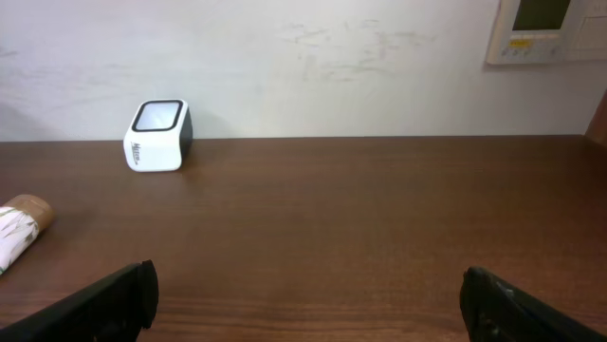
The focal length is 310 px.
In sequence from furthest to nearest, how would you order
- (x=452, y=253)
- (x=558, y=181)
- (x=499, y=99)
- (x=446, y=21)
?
(x=499, y=99), (x=446, y=21), (x=558, y=181), (x=452, y=253)

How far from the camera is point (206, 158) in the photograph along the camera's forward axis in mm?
558

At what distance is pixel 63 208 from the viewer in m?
0.428

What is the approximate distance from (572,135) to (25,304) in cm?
89.7

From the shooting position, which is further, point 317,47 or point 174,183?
point 317,47

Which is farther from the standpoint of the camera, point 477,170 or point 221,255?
point 477,170

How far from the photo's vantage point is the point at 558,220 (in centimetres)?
38.6

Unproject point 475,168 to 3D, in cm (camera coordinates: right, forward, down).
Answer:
(28.9, 50.6, -0.2)

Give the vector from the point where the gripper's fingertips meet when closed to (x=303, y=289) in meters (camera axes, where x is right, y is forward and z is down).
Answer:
(0.003, 0.205, 0.082)

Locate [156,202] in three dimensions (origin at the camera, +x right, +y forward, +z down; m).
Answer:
(-0.204, 0.435, 0.047)

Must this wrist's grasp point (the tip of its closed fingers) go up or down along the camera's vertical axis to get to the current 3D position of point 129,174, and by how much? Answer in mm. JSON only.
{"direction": "up", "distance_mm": 27}

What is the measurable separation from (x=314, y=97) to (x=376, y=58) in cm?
13.2

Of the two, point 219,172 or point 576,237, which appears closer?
point 576,237

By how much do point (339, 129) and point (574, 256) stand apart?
406 millimetres

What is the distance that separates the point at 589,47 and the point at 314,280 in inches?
24.66

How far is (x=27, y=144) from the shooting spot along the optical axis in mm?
624

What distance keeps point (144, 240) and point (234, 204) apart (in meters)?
0.119

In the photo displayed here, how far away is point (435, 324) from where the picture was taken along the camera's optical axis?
0.868 feet

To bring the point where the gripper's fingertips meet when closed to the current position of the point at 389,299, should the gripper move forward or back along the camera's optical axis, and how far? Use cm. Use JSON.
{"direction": "forward", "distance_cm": 19.3}

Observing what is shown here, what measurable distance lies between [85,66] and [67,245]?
1.224ft

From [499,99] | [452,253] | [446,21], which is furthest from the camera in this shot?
[499,99]

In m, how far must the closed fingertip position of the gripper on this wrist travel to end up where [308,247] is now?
0.262

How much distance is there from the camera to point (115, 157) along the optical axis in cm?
56.8

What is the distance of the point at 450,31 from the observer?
1.738ft

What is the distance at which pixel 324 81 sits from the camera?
0.577 metres

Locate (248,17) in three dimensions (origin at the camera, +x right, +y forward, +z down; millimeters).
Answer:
(-89, 527, -261)

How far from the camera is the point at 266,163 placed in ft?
1.753
